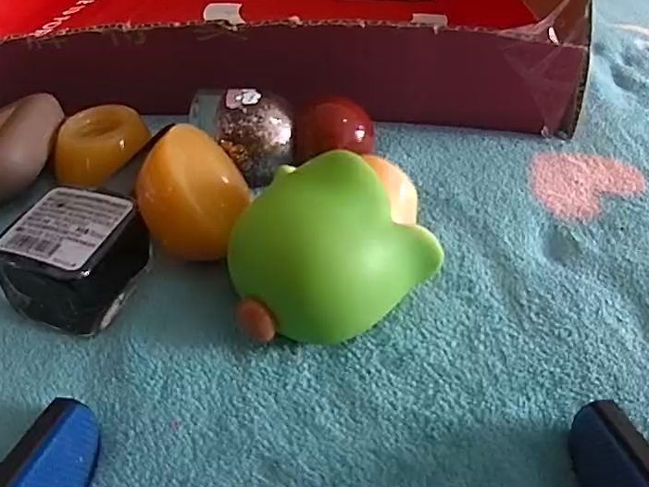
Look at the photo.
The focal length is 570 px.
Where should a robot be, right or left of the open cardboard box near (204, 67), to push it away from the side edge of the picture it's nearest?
left
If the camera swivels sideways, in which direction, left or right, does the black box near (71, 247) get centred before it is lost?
left
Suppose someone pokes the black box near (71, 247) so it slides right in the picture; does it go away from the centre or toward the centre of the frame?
toward the centre
